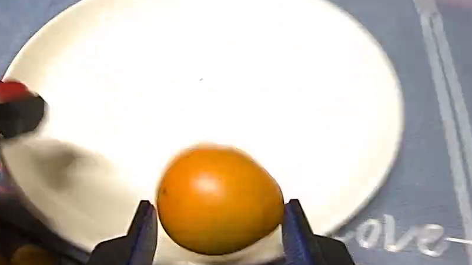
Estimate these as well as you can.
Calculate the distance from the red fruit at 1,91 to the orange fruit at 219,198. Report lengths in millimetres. 115
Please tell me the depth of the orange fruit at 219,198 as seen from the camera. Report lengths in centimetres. 10.3
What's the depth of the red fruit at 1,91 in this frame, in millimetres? 144
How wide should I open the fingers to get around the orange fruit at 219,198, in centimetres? 3.8
